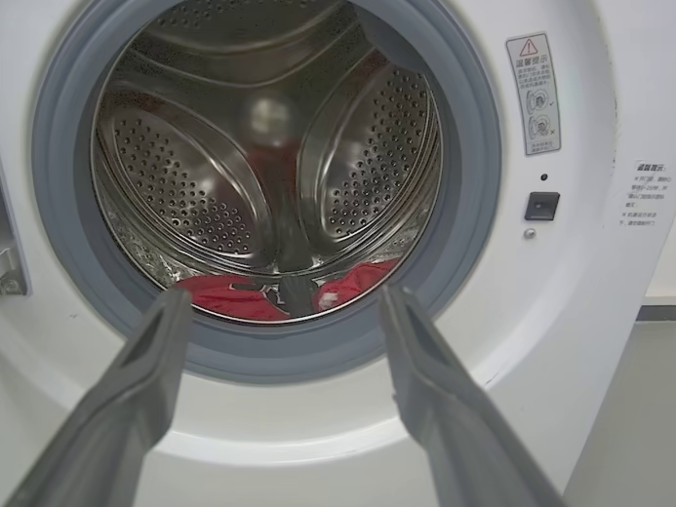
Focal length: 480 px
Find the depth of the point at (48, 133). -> Roughly 12.5 inches.
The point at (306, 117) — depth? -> About 28.2 inches from the camera.
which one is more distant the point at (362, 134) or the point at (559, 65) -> My answer is the point at (362, 134).
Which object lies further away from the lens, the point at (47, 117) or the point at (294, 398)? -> My answer is the point at (294, 398).
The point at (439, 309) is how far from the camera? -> It's roughly 16.1 inches from the lens.
